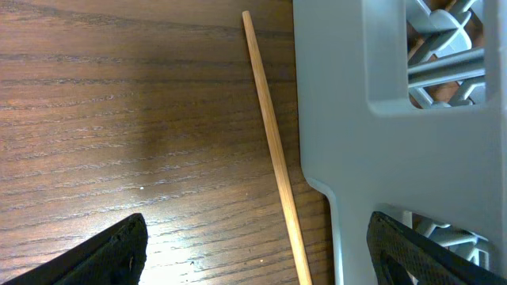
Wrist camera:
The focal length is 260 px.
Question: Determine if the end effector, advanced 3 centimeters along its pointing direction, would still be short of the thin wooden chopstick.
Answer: yes

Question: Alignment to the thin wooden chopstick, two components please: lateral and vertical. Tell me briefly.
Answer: 0.6 centimeters to the right and 4.0 centimeters up should do it.

